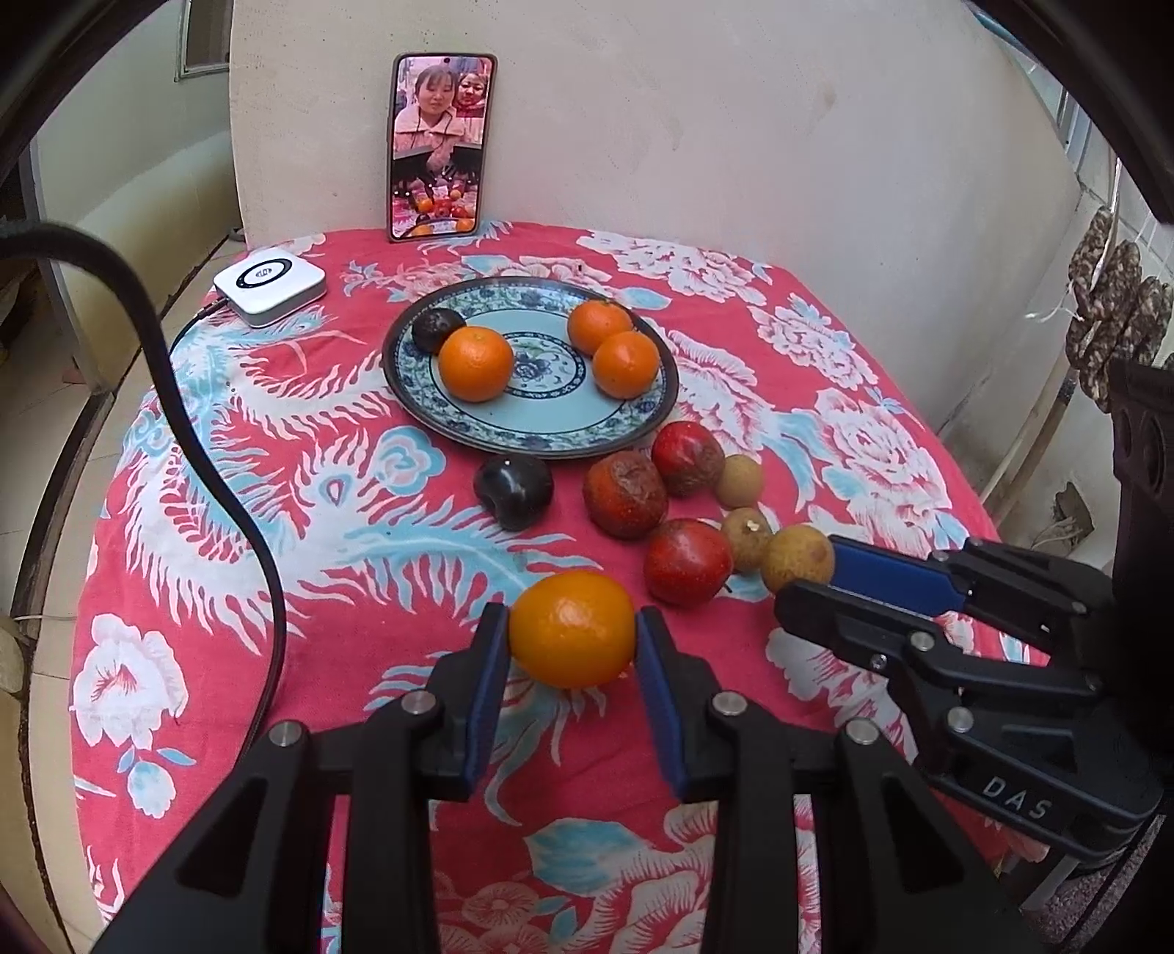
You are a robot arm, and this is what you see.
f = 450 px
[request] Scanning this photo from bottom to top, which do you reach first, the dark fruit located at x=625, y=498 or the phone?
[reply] the dark fruit
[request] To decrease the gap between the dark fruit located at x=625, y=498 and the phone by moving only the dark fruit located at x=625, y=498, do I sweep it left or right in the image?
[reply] left
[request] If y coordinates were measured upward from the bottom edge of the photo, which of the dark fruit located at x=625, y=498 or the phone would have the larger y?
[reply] the phone
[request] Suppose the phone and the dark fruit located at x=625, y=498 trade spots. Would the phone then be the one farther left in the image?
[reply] no
